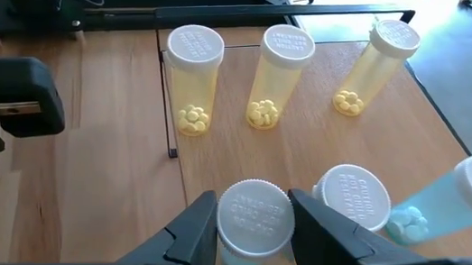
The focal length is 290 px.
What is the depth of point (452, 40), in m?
1.956
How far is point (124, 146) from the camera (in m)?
0.331
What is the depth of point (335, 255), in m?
0.067
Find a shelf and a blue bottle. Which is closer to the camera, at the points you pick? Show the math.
Shelf: at (312, 151), depth ≈ 18.4 cm
Blue bottle: at (255, 220), depth ≈ 9.5 cm
Comparison: 9.5 < 18.4
Closer to the camera: blue bottle
